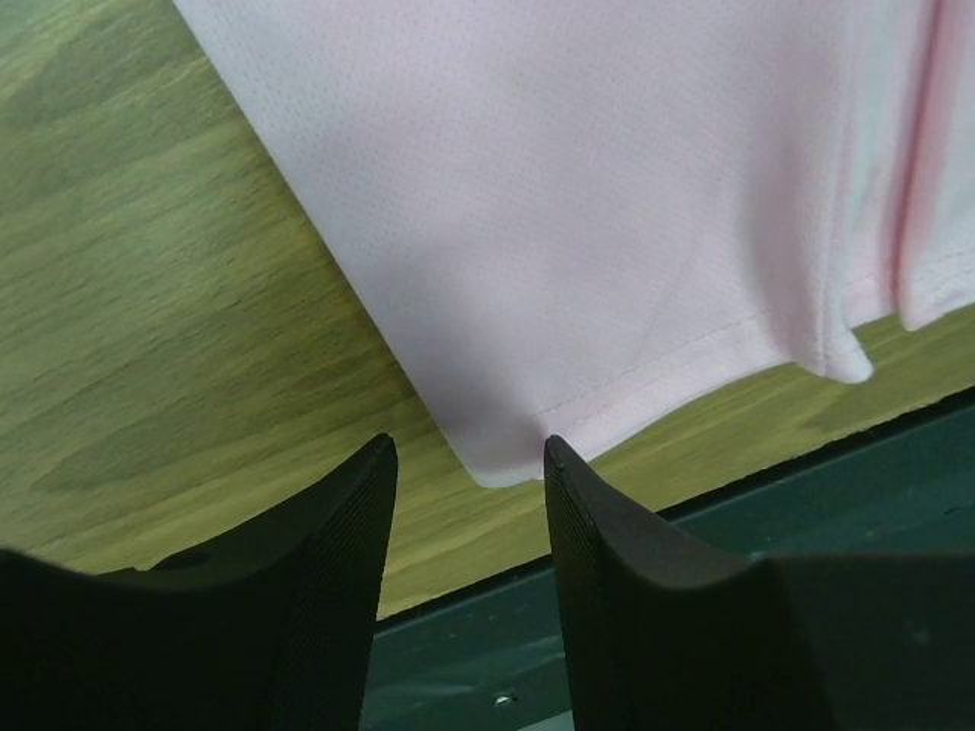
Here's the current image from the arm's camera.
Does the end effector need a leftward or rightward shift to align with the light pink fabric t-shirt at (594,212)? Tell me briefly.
Right.
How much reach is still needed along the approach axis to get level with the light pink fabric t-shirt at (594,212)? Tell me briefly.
Roughly 25 millimeters ahead of the tips.
